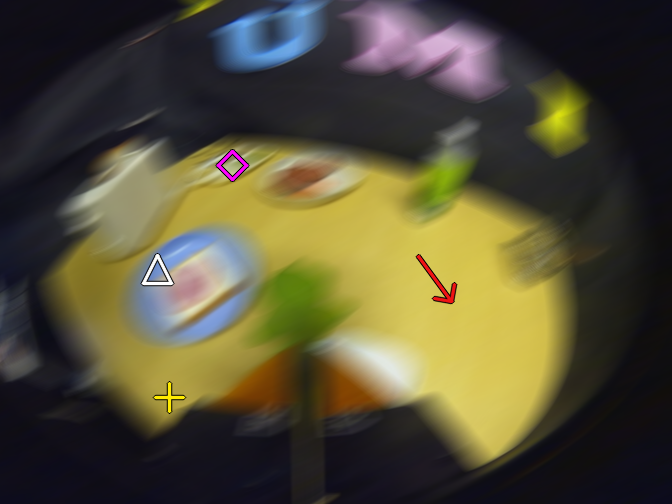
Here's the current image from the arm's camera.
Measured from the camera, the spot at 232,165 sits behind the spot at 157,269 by 23 cm.
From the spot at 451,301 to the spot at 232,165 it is 61 cm.
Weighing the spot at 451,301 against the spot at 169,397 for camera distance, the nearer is the spot at 169,397.
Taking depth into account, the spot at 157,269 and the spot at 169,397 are 24 cm apart.
